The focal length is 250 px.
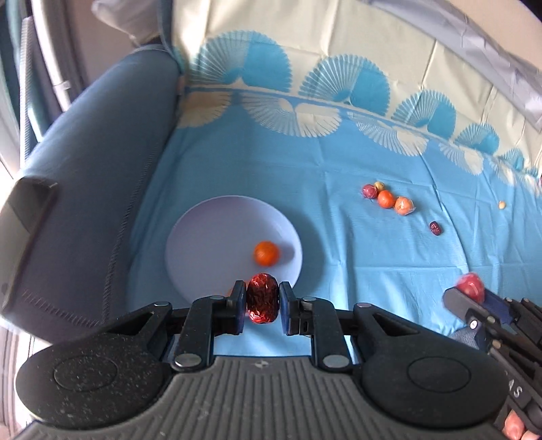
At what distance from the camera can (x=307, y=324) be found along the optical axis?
9.7cm

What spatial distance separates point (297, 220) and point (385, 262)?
174mm

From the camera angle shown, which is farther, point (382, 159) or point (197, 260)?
point (382, 159)

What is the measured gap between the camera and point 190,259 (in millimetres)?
353

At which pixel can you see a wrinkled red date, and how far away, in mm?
(263,304), 131 mm

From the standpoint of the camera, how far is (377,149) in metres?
0.57

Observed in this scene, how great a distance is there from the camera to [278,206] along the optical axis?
44.1 cm

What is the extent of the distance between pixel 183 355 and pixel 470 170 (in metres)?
0.90

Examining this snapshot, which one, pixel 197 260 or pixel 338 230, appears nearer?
pixel 197 260

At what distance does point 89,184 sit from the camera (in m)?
0.27

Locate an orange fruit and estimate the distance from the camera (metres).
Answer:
[267, 252], 0.354 metres

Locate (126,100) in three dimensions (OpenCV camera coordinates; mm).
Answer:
(-244, -223, 360)

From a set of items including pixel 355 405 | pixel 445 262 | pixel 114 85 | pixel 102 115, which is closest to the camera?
pixel 355 405

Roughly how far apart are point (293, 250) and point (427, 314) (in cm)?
26.4

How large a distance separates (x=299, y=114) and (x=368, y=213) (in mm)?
320

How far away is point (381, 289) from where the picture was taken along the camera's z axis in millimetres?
370

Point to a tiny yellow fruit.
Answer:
(501, 204)

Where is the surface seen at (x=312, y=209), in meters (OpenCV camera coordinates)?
(0.087, -0.030, 0.446)

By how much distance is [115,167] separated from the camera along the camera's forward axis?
0.32 meters

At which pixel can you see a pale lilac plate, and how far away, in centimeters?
(210, 244), 37.5 centimeters

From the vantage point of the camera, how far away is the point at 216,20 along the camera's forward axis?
443 mm
